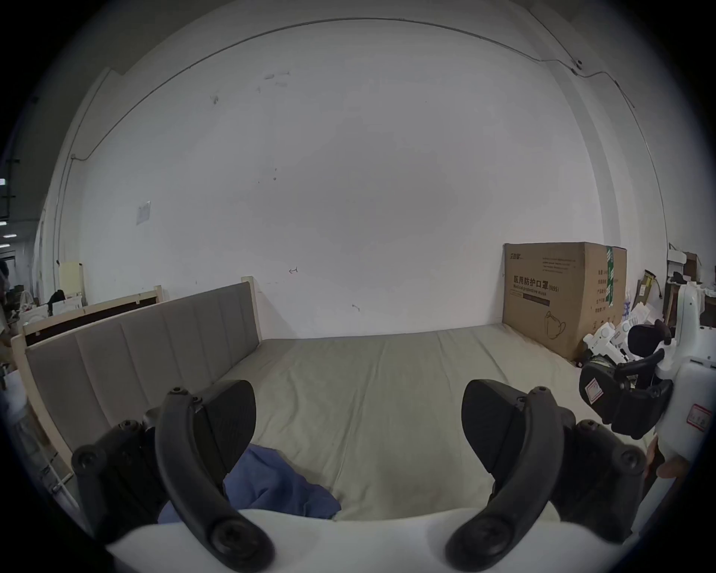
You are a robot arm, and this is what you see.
is the camera less than 51 cm away from the point at (259,169)
Return a boolean.
False
is the camera less than 230 cm away from the point at (513,196)
Return a boolean.
True
is the camera less than 300 cm away from the point at (351,340)
Return a boolean.
True
is the camera less than 200 cm away from the point at (486,210)
Return a boolean.
True
is the camera less than 80 cm away from the point at (199,265)
Return a boolean.
False
